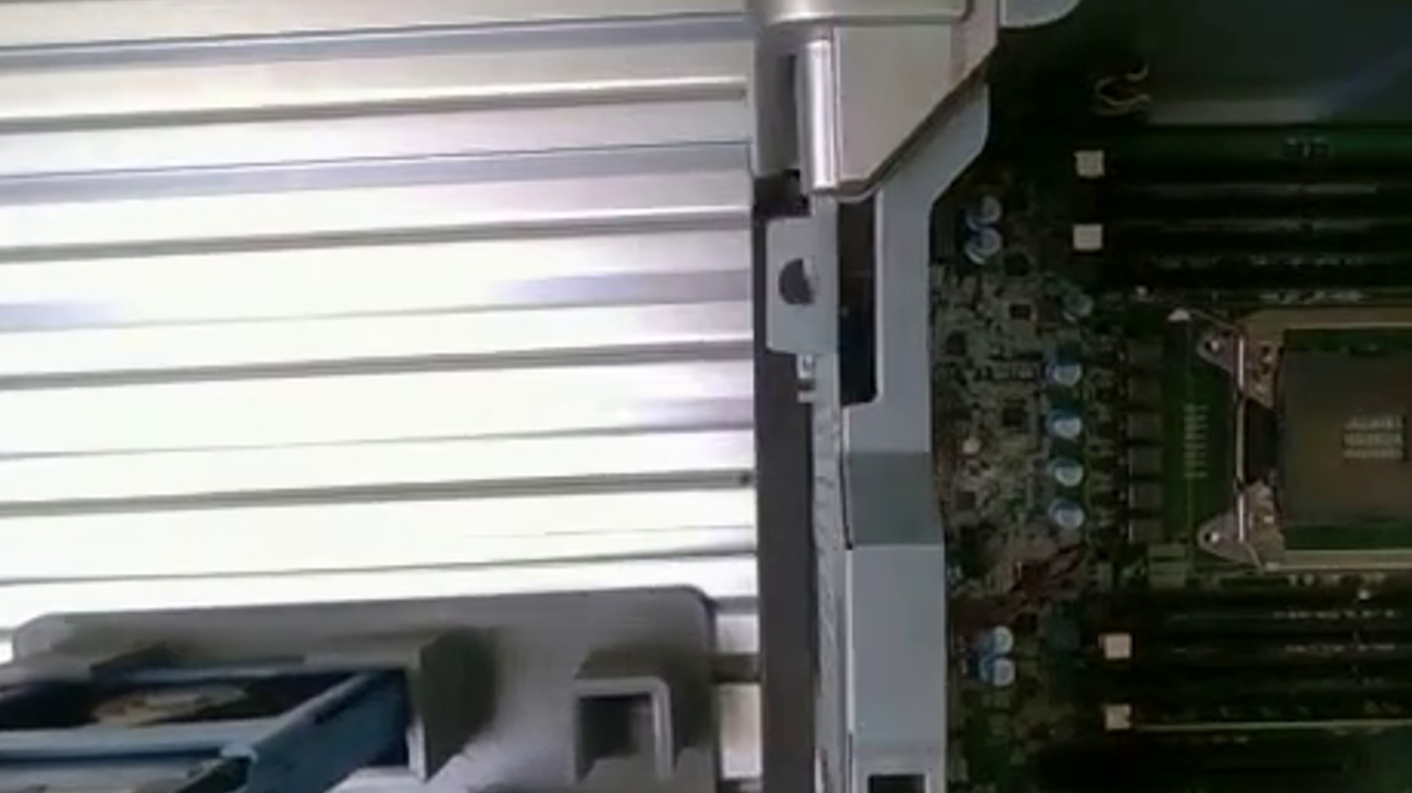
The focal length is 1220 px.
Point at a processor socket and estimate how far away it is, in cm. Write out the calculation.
Pixel: (1379, 410)
Edge pixels: (1361, 308), (1361, 570)
Size in the image = 570 - 308 = 262 px
True size ≈ 7.6 cm
Distance = focal length * true size / size in the image = 1220 * 7.6 / 262 = 35.4 cm
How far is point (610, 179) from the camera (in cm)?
37.3
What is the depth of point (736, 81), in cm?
37.1
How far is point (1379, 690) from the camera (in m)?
0.356
